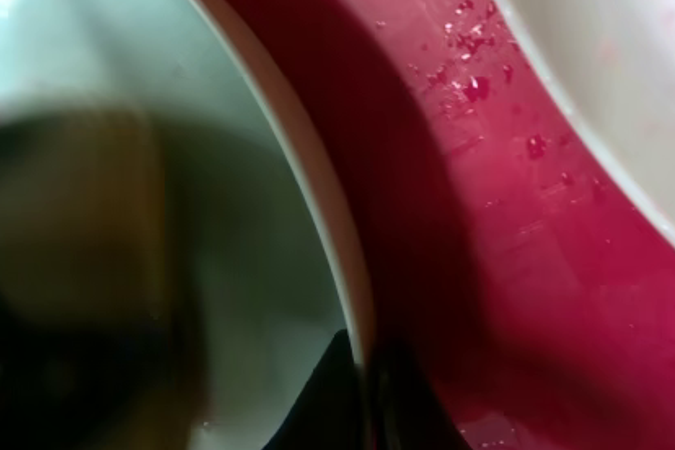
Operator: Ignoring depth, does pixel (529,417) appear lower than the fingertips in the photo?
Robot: Yes
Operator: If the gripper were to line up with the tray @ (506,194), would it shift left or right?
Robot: Right
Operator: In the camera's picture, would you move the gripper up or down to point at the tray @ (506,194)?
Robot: Up
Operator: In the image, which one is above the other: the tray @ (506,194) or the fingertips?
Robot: The tray @ (506,194)
